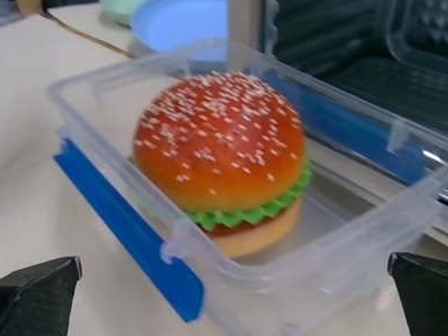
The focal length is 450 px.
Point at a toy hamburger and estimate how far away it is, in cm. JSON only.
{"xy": [219, 141], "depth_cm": 21.7}
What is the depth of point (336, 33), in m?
0.39
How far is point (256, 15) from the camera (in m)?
0.32
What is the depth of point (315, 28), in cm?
36.5
